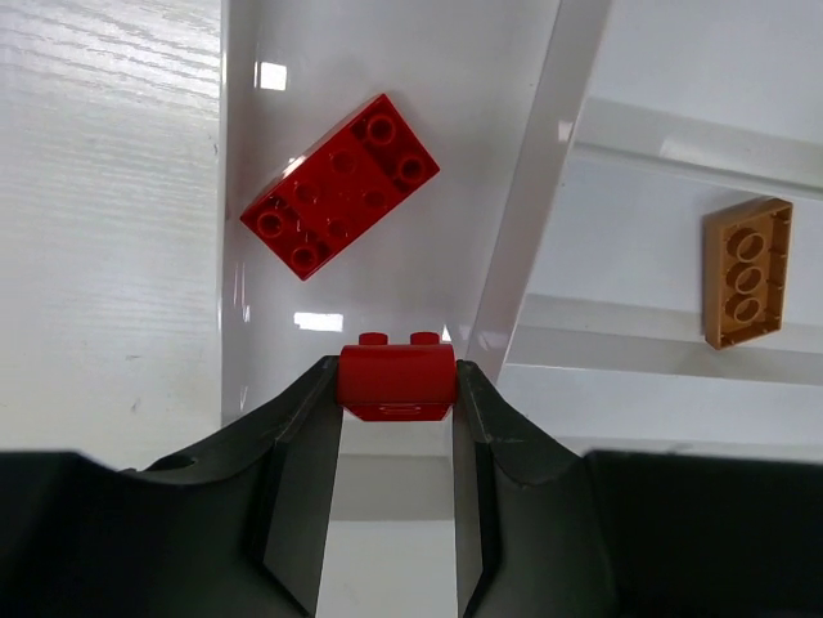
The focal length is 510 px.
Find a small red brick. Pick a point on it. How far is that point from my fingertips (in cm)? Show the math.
Where the fingertips would meet: pixel (390, 370), depth ≈ 14.9 cm
Small red brick: pixel (396, 379), depth ≈ 13.2 cm
Ahead = object depth − fingertip depth = 13.2 − 14.9 = -1.7 cm
Right of the fingertips ≈ 0.2 cm
Down from the fingertips ≈ 0.0 cm
Distance = √(ahead² + right² + down²) = √((-1.7)² + 0.2² + 0.0²) = 1.7 cm
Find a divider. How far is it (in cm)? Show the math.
Position in the image: (534, 193)
Opposite edges: (513, 179), (555, 191)
Apparent size = √((555 − 513)² + (191 − 179)²) = 44 px
Actual size ≈ 1.8 cm
Depth = focal length × actual size / apparent size = 510 × 1.8 / 44 = 20.9 cm
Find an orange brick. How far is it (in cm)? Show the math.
Position in the image: (746, 271)
Opposite edges: (746, 201), (746, 341)
Apparent size = 341 − 201 = 140 px
Actual size ≈ 6.5 cm
Depth = focal length × actual size / apparent size = 510 × 6.5 / 140 = 23.7 cm
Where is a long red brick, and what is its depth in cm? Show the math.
Position in the image: (341, 187)
Opposite edges: (269, 247), (412, 130)
Apparent size = √((412 − 269)² + (247 − 130)²) = 185 px
Actual size ≈ 6.3 cm
Depth = focal length × actual size / apparent size = 510 × 6.3 / 185 = 17.4 cm
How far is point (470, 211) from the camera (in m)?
0.199
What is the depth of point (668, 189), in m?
0.206
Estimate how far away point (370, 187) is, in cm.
17.0
